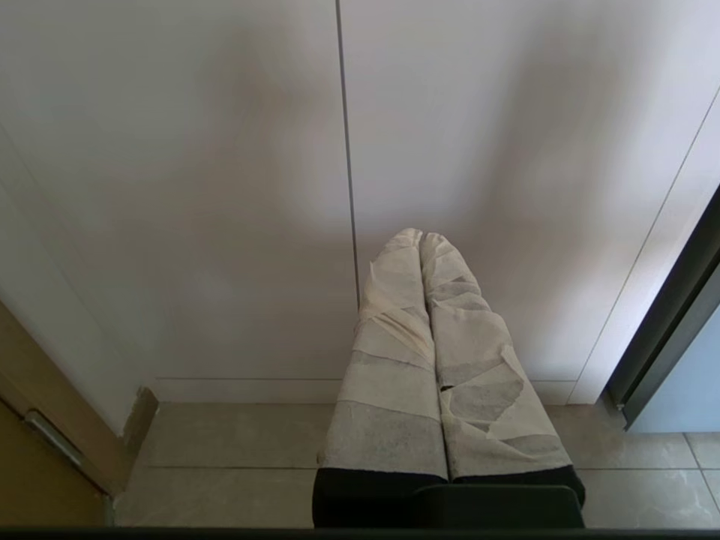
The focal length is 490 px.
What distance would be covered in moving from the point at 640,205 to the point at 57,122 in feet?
2.609

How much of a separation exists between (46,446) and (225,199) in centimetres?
47.9

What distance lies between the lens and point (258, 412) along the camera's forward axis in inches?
43.60

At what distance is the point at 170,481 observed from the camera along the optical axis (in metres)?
1.004

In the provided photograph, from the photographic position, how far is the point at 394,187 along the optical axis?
698mm

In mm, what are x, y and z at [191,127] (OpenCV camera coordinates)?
(-214, -181, 633)

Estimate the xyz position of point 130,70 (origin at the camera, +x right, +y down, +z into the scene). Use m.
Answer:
(-0.267, -0.232, 0.580)

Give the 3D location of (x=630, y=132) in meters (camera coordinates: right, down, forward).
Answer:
(0.347, -0.178, 0.626)

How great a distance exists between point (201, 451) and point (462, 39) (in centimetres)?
92.6

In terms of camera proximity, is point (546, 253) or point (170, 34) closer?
point (170, 34)

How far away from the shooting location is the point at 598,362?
990mm

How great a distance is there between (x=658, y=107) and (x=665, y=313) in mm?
433

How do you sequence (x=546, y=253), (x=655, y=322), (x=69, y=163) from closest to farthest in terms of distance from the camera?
(x=69, y=163) → (x=546, y=253) → (x=655, y=322)

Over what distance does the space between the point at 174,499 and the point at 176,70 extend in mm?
809

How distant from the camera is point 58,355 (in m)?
0.780

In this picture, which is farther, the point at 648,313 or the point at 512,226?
the point at 648,313

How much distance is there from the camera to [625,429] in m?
1.038

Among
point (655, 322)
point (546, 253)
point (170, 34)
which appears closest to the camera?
point (170, 34)

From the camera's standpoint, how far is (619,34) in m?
0.541

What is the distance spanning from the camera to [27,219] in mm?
719

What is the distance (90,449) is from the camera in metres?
0.856

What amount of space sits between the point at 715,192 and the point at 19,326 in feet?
3.360

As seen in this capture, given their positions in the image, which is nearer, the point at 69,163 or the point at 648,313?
the point at 69,163
